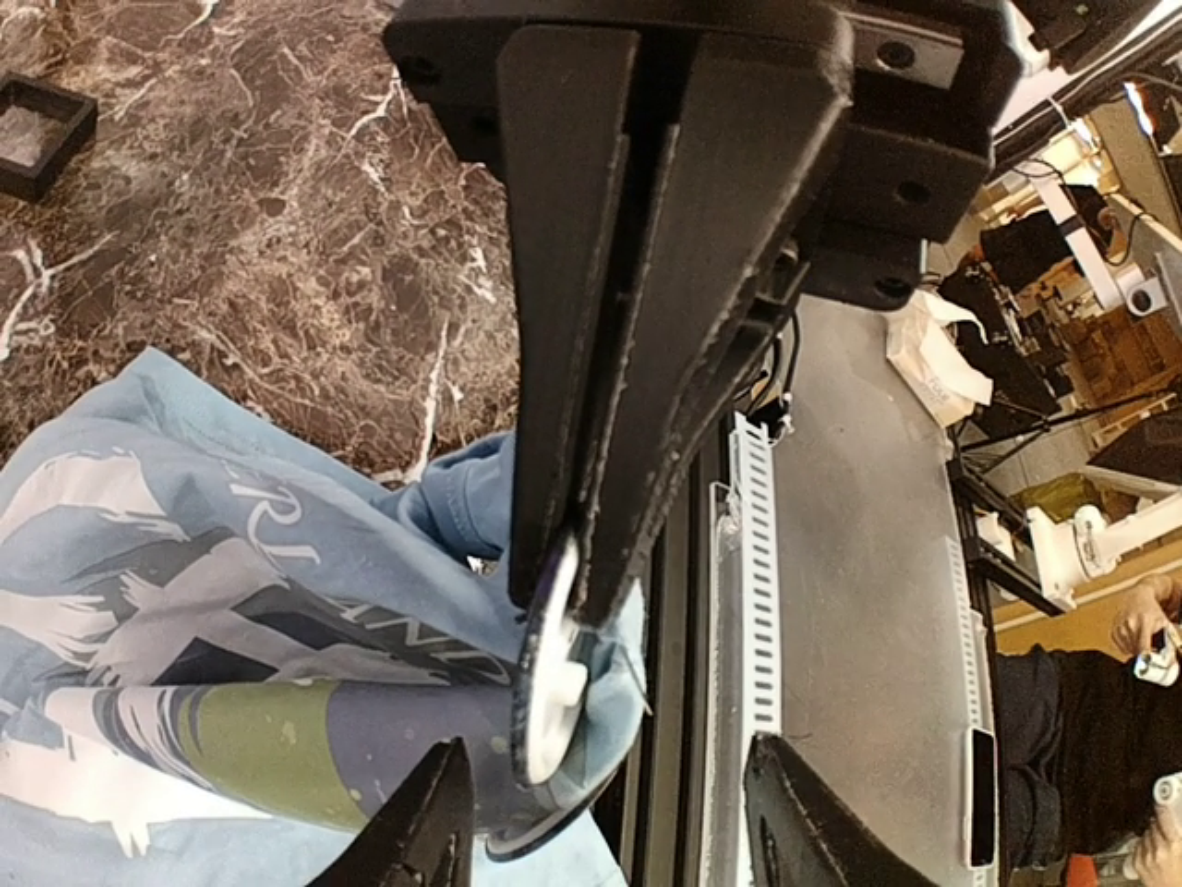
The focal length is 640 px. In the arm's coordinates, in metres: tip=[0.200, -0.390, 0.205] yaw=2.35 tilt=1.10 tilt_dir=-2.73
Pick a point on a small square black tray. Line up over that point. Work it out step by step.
Small square black tray: pixel (71, 119)
Where the gripper would land: (595, 776)
Error right in the image: about -0.234 m
Error up in the image: about 0.279 m
Image right, in the arm's axes = (cos(yaw), sin(yaw)) = (cos(2.35), sin(2.35)) = (-0.703, 0.711)
Image up, in the arm's axes = (-sin(yaw), cos(yaw)) = (-0.711, -0.703)
Move = error right * image right + error up * image up = -0.234 * (-0.703, 0.711) + 0.279 * (-0.711, -0.703) = (-0.034, -0.363) m
New position = tip + move = (0.200, -0.390) + (-0.034, -0.363) = (0.166, -0.753) m
Length of the move = sqrt((-0.034)^2 + (-0.363)^2) = 0.365 m
Lined up already (within 0.02 m)? 0.365 >= 0.02, so no
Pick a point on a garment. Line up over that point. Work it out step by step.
Garment: pixel (244, 629)
Where the gripper would land: (595, 776)
Error right in the image: about -0.050 m
Error up in the image: about 0.036 m
Image right, in the arm's axes = (cos(yaw), sin(yaw)) = (cos(2.35), sin(2.35)) = (-0.703, 0.711)
Image up, in the arm's axes = (-sin(yaw), cos(yaw)) = (-0.711, -0.703)
Move = error right * image right + error up * image up = -0.050 * (-0.703, 0.711) + 0.036 * (-0.711, -0.703) = (0.010, -0.061) m
New position = tip + move = (0.200, -0.390) + (0.010, -0.061) = (0.210, -0.451) m
Length of the move = sqrt(0.010^2 + (-0.061)^2) = 0.062 m
Lined up already (within 0.02 m)? 0.062 >= 0.02, so no
